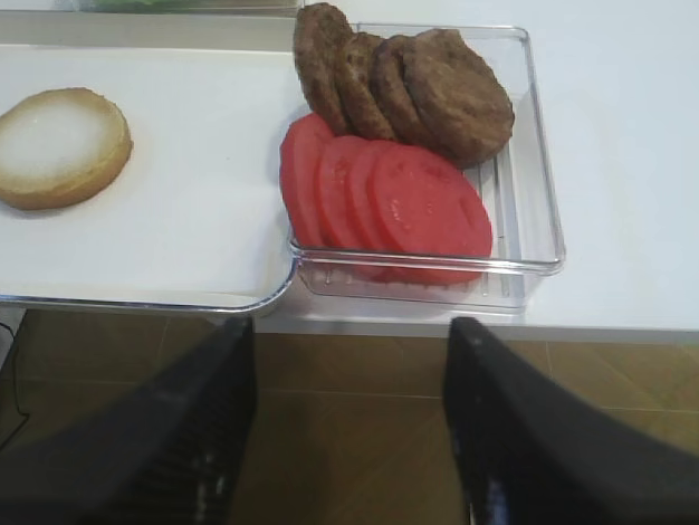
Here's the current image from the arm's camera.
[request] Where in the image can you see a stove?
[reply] not in this picture
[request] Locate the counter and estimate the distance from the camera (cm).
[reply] column 618, row 140, 36.2 cm
